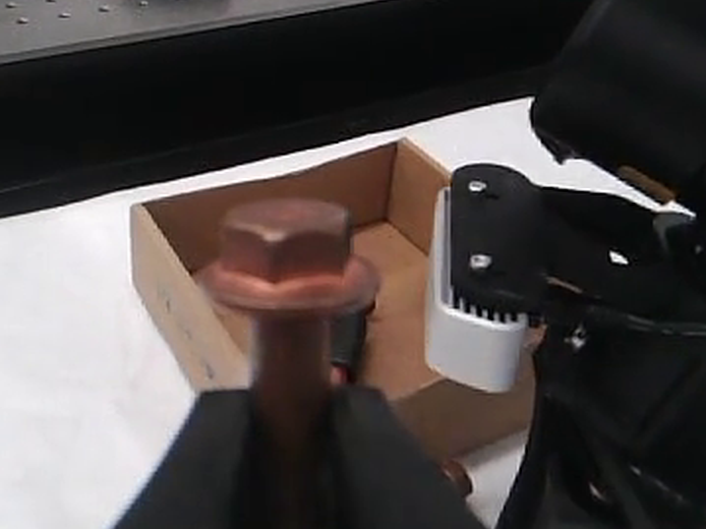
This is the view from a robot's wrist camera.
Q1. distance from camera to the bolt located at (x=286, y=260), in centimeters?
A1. Around 10.2 cm

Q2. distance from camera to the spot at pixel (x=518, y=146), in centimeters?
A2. Around 58.8 cm

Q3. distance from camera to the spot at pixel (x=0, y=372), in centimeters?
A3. Around 40.3 cm

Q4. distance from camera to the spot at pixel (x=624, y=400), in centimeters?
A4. Around 26.1 cm

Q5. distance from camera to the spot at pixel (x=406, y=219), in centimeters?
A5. Around 49.8 cm

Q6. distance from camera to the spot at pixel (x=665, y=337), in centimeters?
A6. Around 25.3 cm

